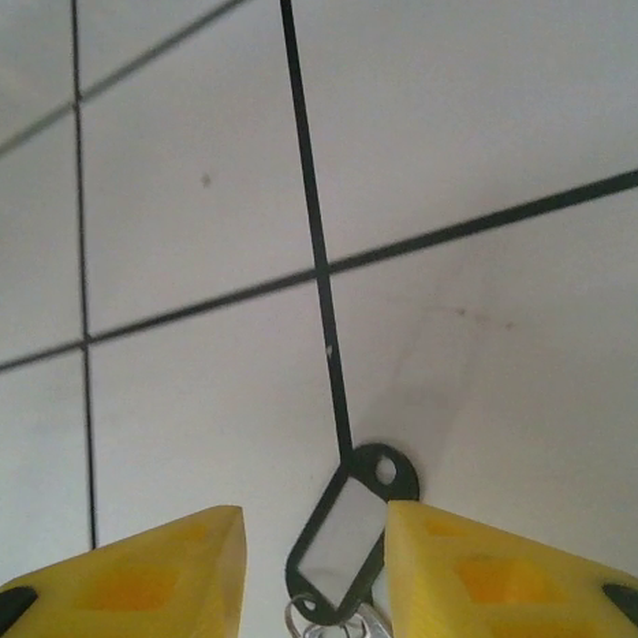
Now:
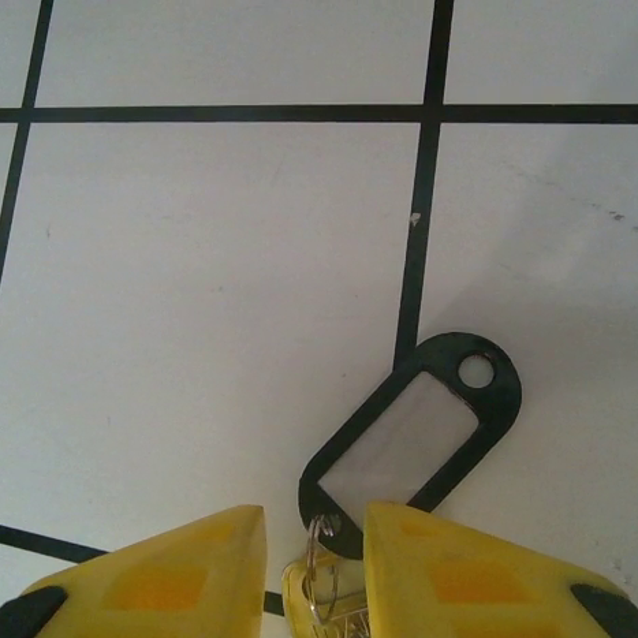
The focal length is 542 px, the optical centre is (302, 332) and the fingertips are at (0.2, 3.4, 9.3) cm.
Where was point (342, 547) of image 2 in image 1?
[319, 619]
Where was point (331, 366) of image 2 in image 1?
[294, 479]
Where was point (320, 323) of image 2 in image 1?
[283, 447]
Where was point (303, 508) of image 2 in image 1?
[290, 588]
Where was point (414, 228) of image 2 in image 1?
[330, 358]
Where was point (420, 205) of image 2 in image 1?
[330, 340]
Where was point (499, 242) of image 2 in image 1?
[385, 357]
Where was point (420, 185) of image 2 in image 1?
[326, 324]
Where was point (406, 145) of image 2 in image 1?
[310, 297]
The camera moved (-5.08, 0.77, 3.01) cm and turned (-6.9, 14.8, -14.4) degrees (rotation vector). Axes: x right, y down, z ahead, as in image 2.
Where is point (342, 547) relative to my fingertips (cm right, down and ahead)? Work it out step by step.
Match in image 1: (319, 619)
Lens distortion: small
Corrected for the turn = (319, 619) rotated by (6.9, -14.8, 14.4) degrees = (117, 528)
Parallax in x = 117 - 342 = -225 px
Pixels from centre = 117 - 302 = -185 px
Depth = (focal length * move right - pixels from centre * move ahead) / parallax = (542 * (-5.08) - (-185) * 3.01) / (-225) = (-2753.36 - (-556.85)) / (-225) = -2196.51 / (-225) = 9.8 cm
Right of the camera = (x - centre x) * depth / focal length = (342 - 302) * 9.8 / 542 = 0.7 cm
Down from the camera = (y - centre y) * depth / focal length = (547 - 332) * 9.8 / 542 = 3.9 cm
Offset = (right, down, depth) - fingertips = (0.7, 3.9, 9.8) - (0.2, 3.4, 9.3) = (0.5, 0.5, 0.5) cm
Between the fingers? yes
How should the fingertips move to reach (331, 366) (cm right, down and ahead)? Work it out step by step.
Match in image 1: (294, 479)
Lens distortion: small
Corrected for the turn = (294, 479) rotated by (6.9, -14.8, 14.4) degrees = (124, 392)
Parallax in x = 124 - 331 = -207 px
Pixels from centre = 124 - 302 = -178 px
Depth = (focal length * move right - pixels from centre * move ahead) / parallax = (542 * (-5.08) - (-178) * 3.01) / (-207) = (-2753.36 - (-535.78)) / (-207) = -2217.58 / (-207) = 10.7 cm
Right of the camera = (x - centre x) * depth / focal length = (331 - 302) * 10.7 / 542 = 0.6 cm
Down from the camera = (y - centre y) * depth / focal length = (366 - 332) * 10.7 / 542 = 0.7 cm
Offset = (right, down, depth) - fingertips = (0.6, 0.7, 10.7) - (0.2, 3.4, 9.3) = (0.4, -2.7, 1.4) cm
Between the fingers? no
